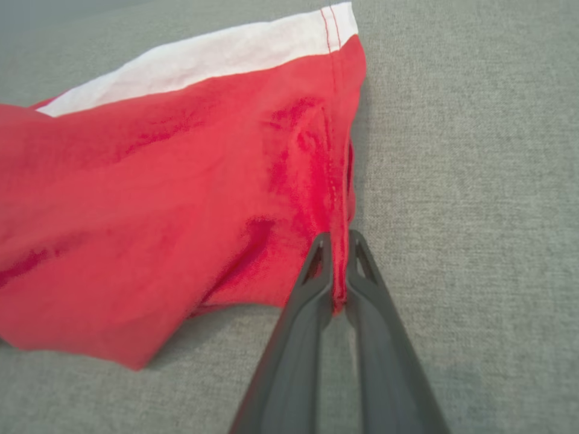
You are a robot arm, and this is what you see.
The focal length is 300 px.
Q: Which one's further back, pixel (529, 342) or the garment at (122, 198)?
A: the garment at (122, 198)
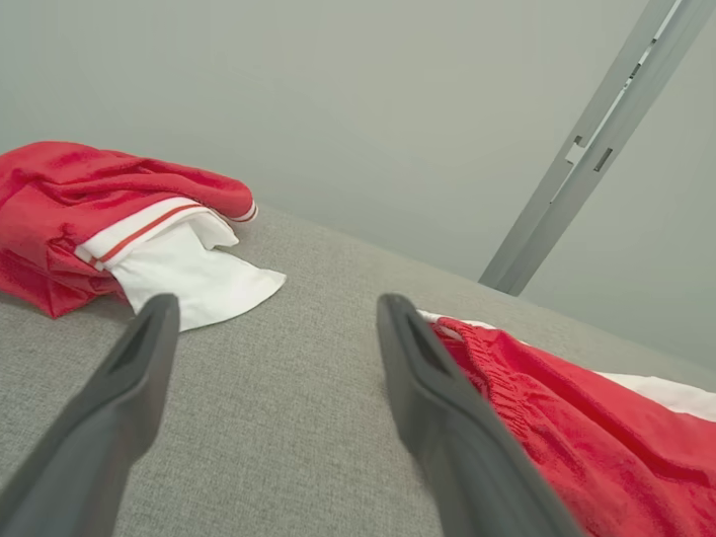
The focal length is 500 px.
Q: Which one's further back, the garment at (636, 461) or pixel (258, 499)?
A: the garment at (636, 461)
